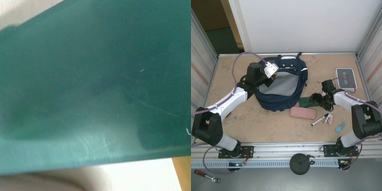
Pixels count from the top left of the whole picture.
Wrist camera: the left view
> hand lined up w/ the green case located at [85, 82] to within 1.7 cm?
no
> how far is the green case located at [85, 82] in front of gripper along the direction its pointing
0.6 cm
